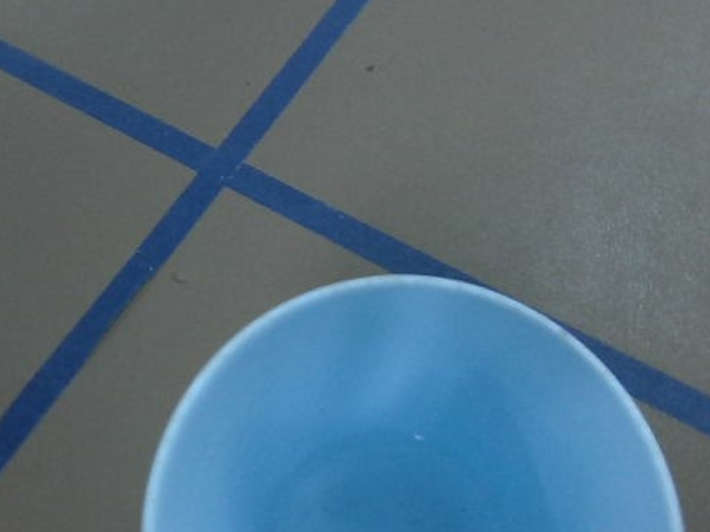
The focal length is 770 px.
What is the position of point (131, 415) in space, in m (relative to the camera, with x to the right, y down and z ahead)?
(-0.060, 0.040, 0.204)

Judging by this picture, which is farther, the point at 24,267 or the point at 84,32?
the point at 84,32

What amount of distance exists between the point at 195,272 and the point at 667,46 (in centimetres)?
17.0

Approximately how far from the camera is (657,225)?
232 mm

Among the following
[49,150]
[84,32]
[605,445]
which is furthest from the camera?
[84,32]

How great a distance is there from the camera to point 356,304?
0.446 feet

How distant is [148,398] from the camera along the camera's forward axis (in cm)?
20.6

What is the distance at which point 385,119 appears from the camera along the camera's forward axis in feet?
0.812

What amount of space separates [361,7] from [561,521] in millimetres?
186

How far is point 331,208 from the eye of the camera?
0.765ft

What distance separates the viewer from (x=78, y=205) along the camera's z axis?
232 mm

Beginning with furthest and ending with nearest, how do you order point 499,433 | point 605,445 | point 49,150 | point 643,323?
point 49,150
point 643,323
point 499,433
point 605,445

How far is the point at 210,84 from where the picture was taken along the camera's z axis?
253 millimetres

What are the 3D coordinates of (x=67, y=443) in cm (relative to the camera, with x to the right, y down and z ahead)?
(-7.6, 4.7, 20.0)

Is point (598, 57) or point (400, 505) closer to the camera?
point (400, 505)

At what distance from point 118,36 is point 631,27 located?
0.570ft

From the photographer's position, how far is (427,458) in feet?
0.633

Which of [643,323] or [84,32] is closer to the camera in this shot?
[643,323]

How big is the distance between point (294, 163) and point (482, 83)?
0.067m

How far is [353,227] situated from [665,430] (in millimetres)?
99

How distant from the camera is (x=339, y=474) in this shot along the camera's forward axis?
192 millimetres

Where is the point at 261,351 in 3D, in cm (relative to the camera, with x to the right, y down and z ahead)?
(-1.6, 1.5, 13.4)

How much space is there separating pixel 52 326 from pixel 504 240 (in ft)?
0.433
